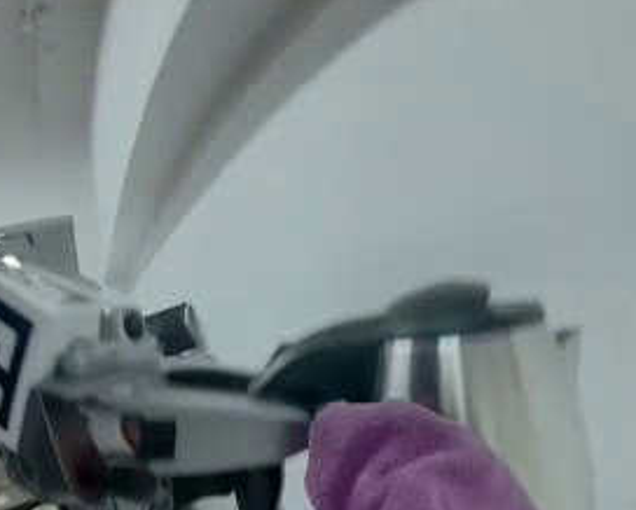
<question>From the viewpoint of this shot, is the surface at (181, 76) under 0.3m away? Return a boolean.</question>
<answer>False</answer>
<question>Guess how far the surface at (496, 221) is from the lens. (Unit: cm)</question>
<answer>Estimated at 29cm.</answer>
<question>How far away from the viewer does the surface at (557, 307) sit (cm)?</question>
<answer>25cm, roughly.</answer>
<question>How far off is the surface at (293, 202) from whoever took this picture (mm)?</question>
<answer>570mm from the camera.</answer>
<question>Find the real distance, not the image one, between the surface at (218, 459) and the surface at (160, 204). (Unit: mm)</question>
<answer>~1217mm</answer>
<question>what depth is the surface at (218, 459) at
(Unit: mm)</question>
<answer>Roughly 133mm from the viewpoint.</answer>
